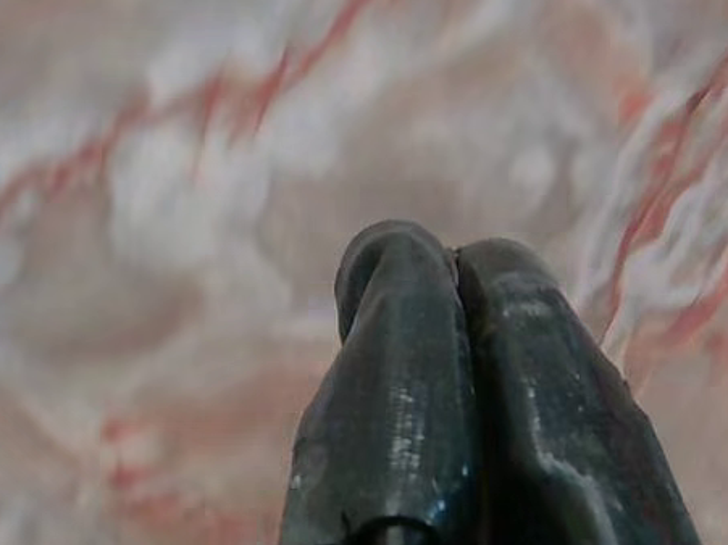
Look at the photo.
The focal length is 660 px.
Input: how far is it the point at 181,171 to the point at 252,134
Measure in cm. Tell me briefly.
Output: distance from the point at 181,171 to the point at 252,134 is roughly 2.7 cm
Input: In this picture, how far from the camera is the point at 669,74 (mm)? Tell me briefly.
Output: The z-distance from the camera to the point at 669,74 is 285 mm.
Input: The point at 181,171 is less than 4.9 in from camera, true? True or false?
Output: false
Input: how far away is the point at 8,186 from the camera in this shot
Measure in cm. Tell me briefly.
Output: Measured from the camera, the point at 8,186 is 19.8 cm away.
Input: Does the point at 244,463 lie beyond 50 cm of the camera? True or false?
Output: false
